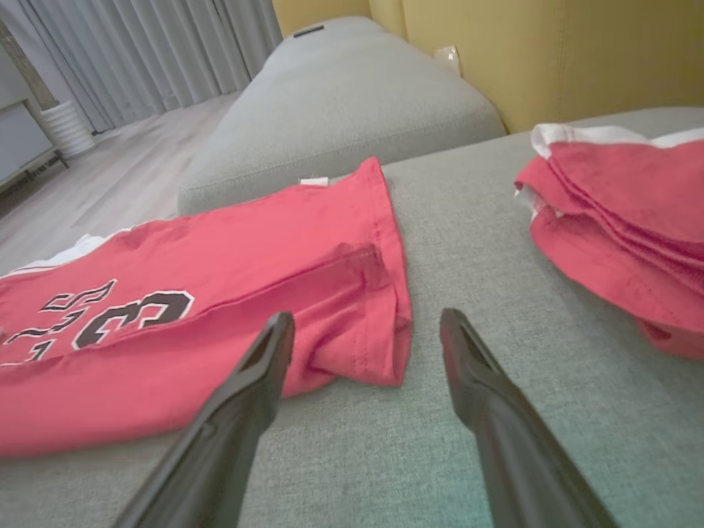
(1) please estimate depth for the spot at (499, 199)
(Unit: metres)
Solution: 0.255 m.
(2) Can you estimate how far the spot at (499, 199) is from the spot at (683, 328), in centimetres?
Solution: 15.9 cm.
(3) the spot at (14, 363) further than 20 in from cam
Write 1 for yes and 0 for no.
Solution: 0
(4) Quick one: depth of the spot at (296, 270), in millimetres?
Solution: 193 mm.
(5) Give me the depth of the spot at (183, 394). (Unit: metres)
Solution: 0.165 m.
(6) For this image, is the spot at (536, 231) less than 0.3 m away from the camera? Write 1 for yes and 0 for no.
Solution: 1
